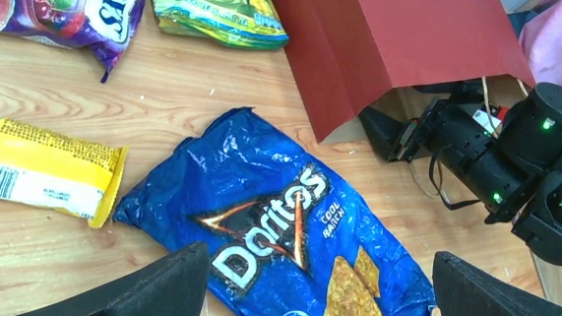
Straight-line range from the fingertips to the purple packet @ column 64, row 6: 0.27m.
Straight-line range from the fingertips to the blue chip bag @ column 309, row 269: 0.18m.
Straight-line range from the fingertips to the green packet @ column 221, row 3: 0.31m.
